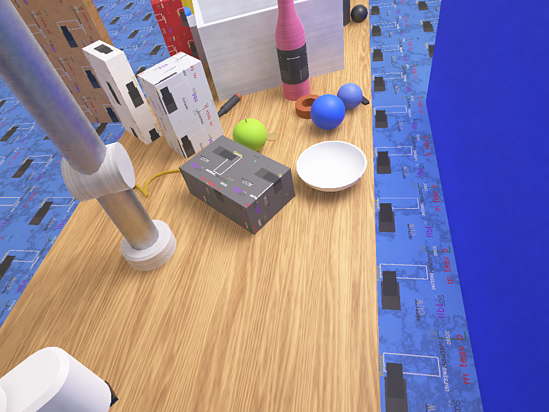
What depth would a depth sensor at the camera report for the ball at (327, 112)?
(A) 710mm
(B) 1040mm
A

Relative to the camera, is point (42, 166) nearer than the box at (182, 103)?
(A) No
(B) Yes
A

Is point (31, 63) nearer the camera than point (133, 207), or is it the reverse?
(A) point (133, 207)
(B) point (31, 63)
B

